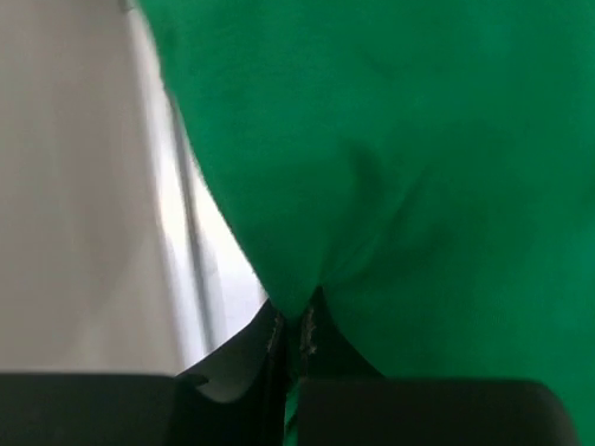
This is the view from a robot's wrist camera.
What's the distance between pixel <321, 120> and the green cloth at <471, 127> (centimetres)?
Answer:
The distance is about 4.6 centimetres.
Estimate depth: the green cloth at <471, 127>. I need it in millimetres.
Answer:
It's about 138 millimetres away.
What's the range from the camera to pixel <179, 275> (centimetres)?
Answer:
That's 20.4 centimetres.
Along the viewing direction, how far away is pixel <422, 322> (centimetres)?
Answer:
14.9 centimetres or so.
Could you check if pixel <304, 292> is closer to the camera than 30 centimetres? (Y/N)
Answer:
Y.
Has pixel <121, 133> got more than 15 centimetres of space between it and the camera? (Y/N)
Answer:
Y.
